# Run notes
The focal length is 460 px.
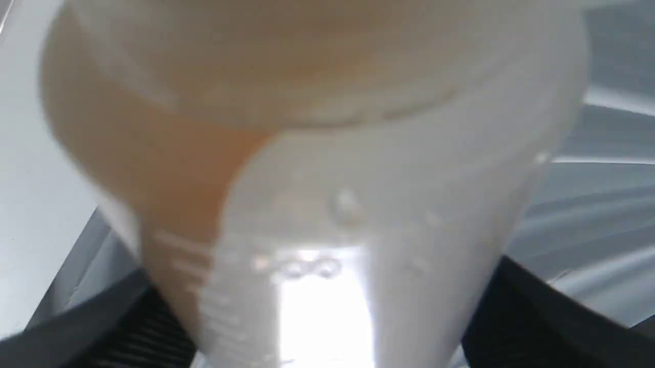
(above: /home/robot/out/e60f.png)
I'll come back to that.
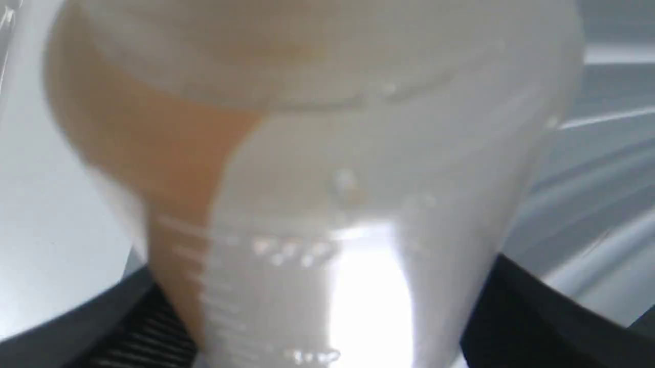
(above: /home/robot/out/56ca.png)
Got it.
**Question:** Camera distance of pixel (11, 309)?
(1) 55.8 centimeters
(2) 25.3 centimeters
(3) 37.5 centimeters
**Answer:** 3

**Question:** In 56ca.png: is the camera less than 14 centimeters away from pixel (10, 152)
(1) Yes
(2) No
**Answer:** 2

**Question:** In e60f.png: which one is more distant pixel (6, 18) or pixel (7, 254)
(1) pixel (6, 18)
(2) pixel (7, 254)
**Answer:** 2

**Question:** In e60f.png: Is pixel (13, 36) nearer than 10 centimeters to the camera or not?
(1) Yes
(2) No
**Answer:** 2

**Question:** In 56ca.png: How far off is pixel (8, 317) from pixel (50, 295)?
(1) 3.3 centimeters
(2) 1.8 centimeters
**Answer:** 1

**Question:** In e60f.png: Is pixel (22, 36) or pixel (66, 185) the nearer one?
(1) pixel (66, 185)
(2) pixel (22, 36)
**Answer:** 2

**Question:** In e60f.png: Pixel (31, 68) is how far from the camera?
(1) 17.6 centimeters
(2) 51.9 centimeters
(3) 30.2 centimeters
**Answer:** 3

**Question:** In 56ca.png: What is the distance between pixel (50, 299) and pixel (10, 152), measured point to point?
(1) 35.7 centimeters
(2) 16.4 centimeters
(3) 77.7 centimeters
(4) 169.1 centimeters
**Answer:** 2

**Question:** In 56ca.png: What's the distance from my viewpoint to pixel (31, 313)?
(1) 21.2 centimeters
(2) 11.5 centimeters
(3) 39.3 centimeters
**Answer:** 3

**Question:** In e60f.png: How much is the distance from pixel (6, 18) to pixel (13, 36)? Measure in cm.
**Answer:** 1.4 centimeters.

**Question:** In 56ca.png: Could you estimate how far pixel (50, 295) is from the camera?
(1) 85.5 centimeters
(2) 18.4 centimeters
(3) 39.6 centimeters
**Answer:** 3

